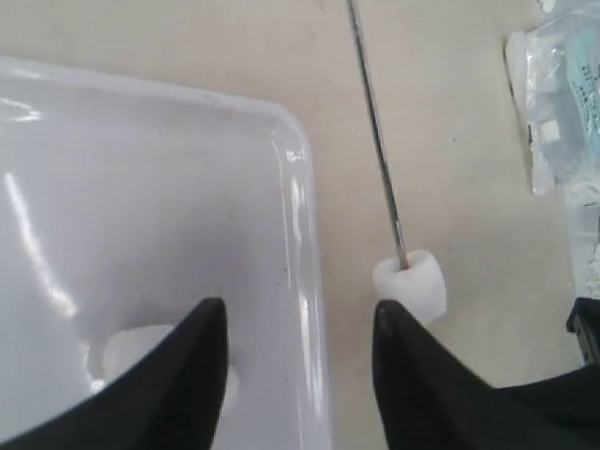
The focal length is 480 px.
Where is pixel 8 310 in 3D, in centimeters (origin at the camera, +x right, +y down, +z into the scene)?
(-10.0, 2.9, 16.7)

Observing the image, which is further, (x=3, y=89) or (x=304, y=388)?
(x=304, y=388)

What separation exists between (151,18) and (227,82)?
0.047 m

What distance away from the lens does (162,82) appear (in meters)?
0.219

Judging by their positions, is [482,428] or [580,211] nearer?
[482,428]

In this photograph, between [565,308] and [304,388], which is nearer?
[304,388]

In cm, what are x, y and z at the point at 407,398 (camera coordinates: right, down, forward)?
(2.0, 3.2, 9.2)

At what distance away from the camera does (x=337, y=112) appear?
31.8cm

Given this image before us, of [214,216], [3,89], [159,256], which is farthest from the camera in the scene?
[214,216]

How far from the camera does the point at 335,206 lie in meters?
0.311

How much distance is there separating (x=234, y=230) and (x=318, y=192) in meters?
0.075

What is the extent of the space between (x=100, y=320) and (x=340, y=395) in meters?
0.166

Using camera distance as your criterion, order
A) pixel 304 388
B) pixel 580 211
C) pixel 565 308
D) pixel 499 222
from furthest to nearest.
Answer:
pixel 580 211
pixel 565 308
pixel 499 222
pixel 304 388

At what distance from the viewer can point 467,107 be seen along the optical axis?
1.586ft

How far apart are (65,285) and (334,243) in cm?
16.7

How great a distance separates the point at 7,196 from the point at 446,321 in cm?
34.8

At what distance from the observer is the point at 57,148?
181 millimetres

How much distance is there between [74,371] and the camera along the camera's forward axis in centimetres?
18.3

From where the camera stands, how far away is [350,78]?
0.332 metres

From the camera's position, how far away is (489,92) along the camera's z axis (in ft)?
1.741

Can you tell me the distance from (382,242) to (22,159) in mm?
241

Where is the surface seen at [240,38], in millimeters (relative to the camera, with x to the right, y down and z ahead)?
(-32, -101, 257)

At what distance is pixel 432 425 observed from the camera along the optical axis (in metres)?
0.077
